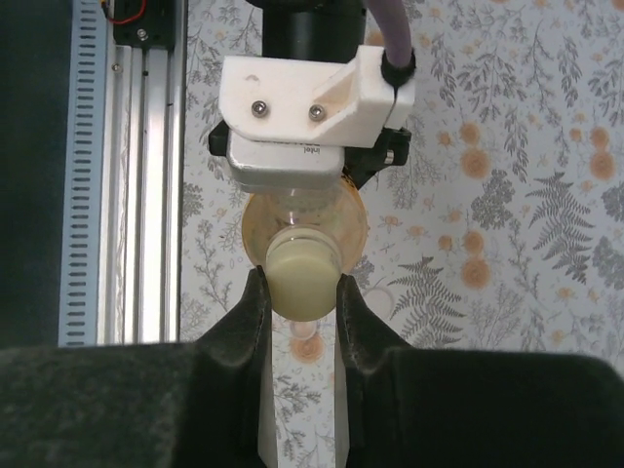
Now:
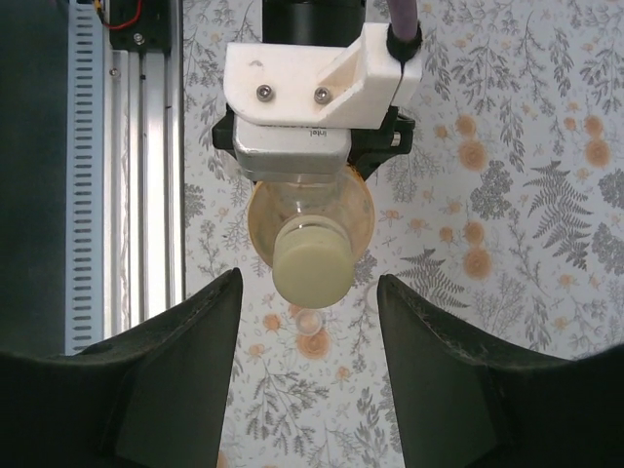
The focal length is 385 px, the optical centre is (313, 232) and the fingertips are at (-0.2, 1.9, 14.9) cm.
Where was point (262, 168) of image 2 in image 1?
[256, 182]
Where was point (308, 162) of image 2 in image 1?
[301, 179]
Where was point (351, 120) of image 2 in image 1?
[345, 139]
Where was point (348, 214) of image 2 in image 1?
[342, 221]
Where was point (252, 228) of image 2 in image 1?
[245, 235]
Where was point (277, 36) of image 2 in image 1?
[277, 44]
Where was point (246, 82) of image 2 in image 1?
[241, 97]
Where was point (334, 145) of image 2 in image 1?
[327, 163]
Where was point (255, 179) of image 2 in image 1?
[249, 191]
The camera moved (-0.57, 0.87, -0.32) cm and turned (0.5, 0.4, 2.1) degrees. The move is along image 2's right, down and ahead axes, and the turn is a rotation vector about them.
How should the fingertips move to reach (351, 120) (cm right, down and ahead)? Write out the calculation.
Same point in image 1: (345, 139)
Lens distortion: small
Corrected for the turn = (345, 139) rotated by (-0.5, -0.4, -2.1) degrees = (339, 142)
Parallax in y = 142 − 120 = 22 px
Pixels from centre = 142 − 232 = -90 px
Depth = (focal length × move down − pixels from centre × move ahead) / parallax = (385 × 0.87 − (-90) × (-0.32)) / 22 = (334.95 − 28.8) / 22 = 306.15 / 22 = 13.9 cm
Right of the camera = (x − centre x) × depth / focal length = (351 − 313) × 13.9 / 385 = 1.4 cm
Down from the camera = (y − centre y) × depth / focal length = (120 − 232) × 13.9 / 385 = -4.0 cm
From the fingertips = (right, down, depth) − fingertips = (1.4, -4.0, 13.9) − (-0.2, 1.9, 14.9) = (1.6, -5.9, -1.0) cm
Between the fingers? no
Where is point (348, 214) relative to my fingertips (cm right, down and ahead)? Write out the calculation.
Same point in image 1: (342, 221)
Lens distortion: small
Corrected for the turn = (342, 221) rotated by (-0.5, -0.4, -2.1) degrees = (339, 223)
Parallax in x = 339 − 348 = -9 px, too small to triangulate
Depth ≈ 17.7 cm
Right of the camera = (x − centre x) × depth / focal length = (348 − 313) × 17.7 / 385 = 1.6 cm
Down from the camera = (y − centre y) × depth / focal length = (214 − 232) × 17.7 / 385 = -0.8 cm
From the fingertips = (right, down, depth) − fingertips = (1.6, -0.8, 17.7) − (-0.2, 1.9, 14.9) = (1.8, -2.7, 2.8) cm
Between the fingers? no
